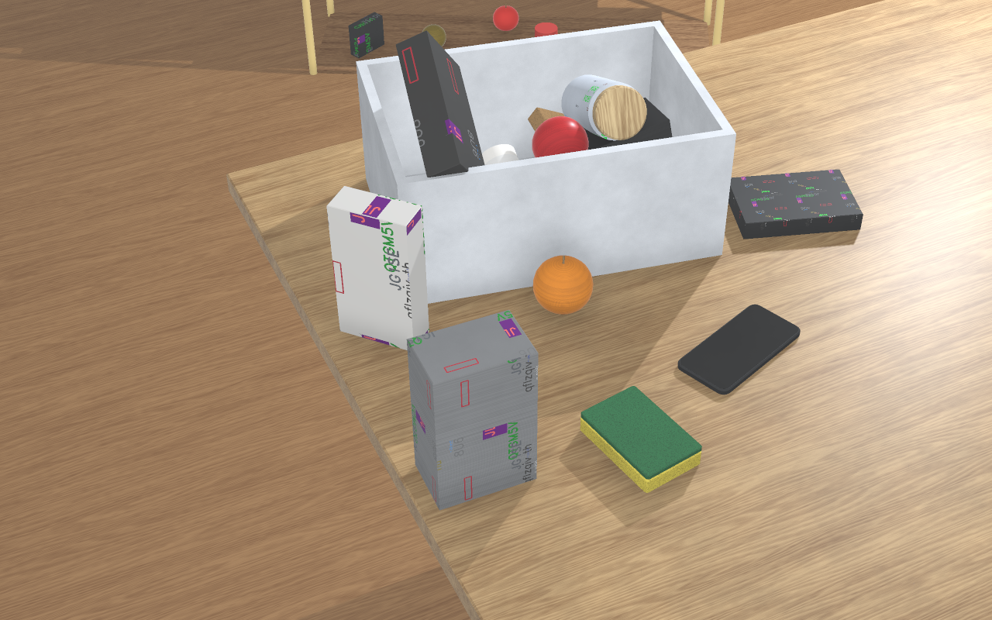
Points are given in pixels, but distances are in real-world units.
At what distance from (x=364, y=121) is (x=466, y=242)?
0.24m

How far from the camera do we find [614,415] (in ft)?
4.75

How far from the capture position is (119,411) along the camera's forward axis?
237.5 cm

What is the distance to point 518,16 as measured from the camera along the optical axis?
3283 millimetres

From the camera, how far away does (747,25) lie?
10.914ft

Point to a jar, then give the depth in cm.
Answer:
(604, 107), 157.7 cm

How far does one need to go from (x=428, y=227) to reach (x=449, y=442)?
1.014 feet

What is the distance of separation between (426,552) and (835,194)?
2.717ft

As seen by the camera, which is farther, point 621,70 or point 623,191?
point 621,70

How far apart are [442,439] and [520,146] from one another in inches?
23.68

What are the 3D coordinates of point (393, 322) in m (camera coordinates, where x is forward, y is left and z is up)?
(1.543, 0.111, -0.014)

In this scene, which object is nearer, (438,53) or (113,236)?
(438,53)

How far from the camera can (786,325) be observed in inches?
61.99

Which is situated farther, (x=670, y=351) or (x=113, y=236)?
(x=113, y=236)

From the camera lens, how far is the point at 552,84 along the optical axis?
1774 millimetres

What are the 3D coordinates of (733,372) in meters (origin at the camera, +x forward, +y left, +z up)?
(1.519, -0.252, -0.066)

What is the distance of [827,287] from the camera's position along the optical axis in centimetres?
163.6

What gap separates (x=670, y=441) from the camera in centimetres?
141.8

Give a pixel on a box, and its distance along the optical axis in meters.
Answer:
(793, 204), 1.719 meters
